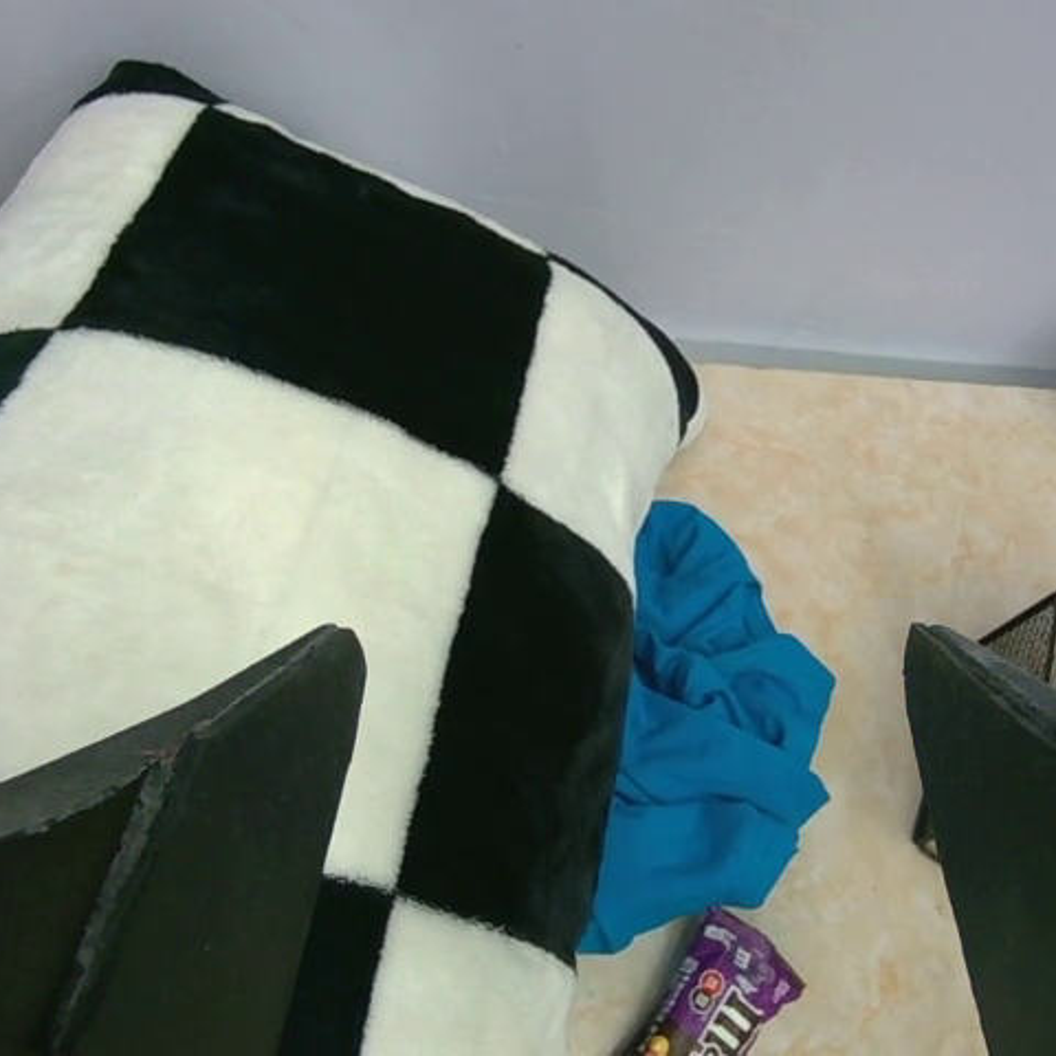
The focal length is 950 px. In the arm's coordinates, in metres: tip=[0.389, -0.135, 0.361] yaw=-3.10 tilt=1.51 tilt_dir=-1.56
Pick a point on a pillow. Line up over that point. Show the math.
Pillow: at (269, 408)
Spot straight below the gripper: (417, 905)
Offset right in the picture ~ -0.075 m
Offset up in the picture ~ 0.150 m
Picture right, in the arm's axes = (cos(yaw), sin(yaw)) = (cos(-3.10), sin(-3.10)) = (-0.999, -0.042)
Picture up, in the arm's axes = (-sin(yaw), cos(yaw)) = (0.042, -0.999)
Move = offset right * picture right + offset up * picture up = -0.075 * (-0.999, -0.042) + 0.150 * (0.042, -0.999) = (0.081, -0.147) m
Goal = tip + move = (0.389, -0.135) + (0.081, -0.147) = (0.470, -0.282) m
Distance to move = sqrt(0.081**2 + (-0.147)**2) = 0.168 m
Lined up to begin with (within 0.02 m)? 0.168 >= 0.02, so no
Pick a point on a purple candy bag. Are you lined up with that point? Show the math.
Purple candy bag: at (735, 980)
Spot straight below the gripper: (417, 905)
Offset right in the picture ~ 0.183 m
Offset up in the picture ~ 0.022 m, ignoring height (the point only appears below the landing spot because of the viewpoint)
Picture right, in the arm's axes = (cos(yaw), sin(yaw)) = (cos(-3.10), sin(-3.10)) = (-0.999, -0.042)
Picture up, in the arm's axes = (-sin(yaw), cos(yaw)) = (0.042, -0.999)
Move = offset right * picture right + offset up * picture up = 0.183 * (-0.999, -0.042) + 0.022 * (0.042, -0.999) = (-0.182, -0.030) m
Goal = tip + move = (0.389, -0.135) + (-0.182, -0.030) = (0.207, -0.165) m
Distance to move = sqrt((-0.182)**2 + (-0.030)**2) = 0.184 m
Lined up (within 0.02 m)? 0.184 >= 0.02, so no
